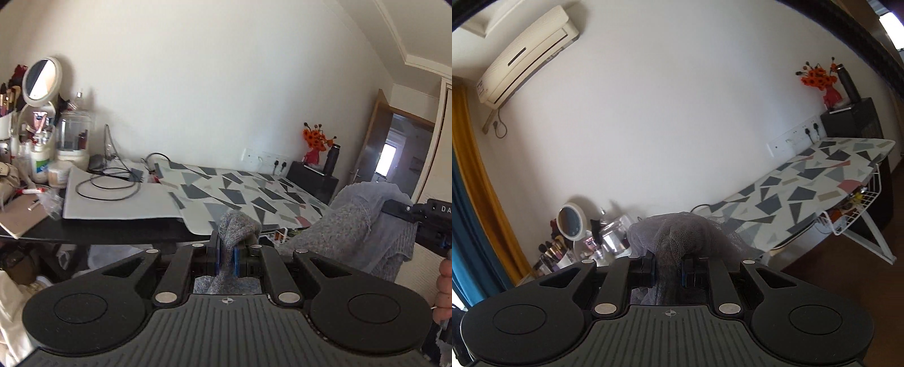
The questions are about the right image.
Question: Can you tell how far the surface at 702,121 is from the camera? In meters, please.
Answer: 1.103 m

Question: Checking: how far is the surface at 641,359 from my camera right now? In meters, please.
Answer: 0.041 m

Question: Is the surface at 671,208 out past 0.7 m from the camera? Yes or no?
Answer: yes

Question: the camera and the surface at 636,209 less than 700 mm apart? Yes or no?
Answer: no

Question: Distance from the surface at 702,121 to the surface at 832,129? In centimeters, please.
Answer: 82.4 cm

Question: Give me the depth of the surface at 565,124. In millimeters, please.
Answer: 1123 mm

